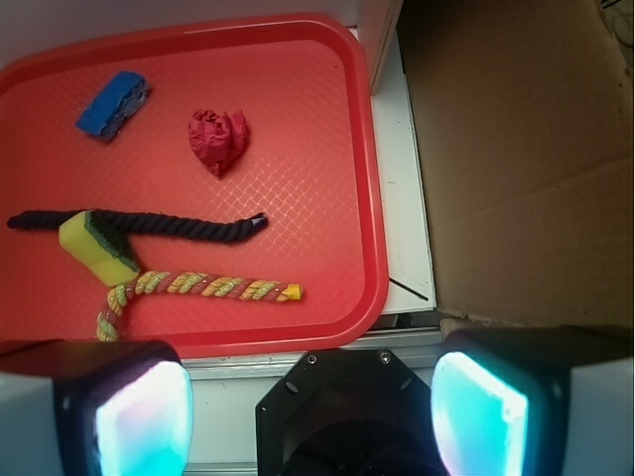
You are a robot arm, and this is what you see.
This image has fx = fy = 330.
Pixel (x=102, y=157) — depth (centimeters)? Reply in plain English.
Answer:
The z-distance from the camera to pixel (x=102, y=157) is 30.0 centimeters.
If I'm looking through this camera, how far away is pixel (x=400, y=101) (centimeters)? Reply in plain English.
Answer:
In this image, the depth of pixel (x=400, y=101) is roughly 30.1 centimeters.
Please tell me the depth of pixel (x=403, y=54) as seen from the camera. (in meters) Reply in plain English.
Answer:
Pixel (x=403, y=54) appears at a camera distance of 0.300 meters.
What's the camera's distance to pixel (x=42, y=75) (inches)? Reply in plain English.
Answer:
The range from the camera to pixel (x=42, y=75) is 12.2 inches.
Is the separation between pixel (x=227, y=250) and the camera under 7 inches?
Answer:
no
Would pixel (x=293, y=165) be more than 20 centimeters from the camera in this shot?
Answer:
yes
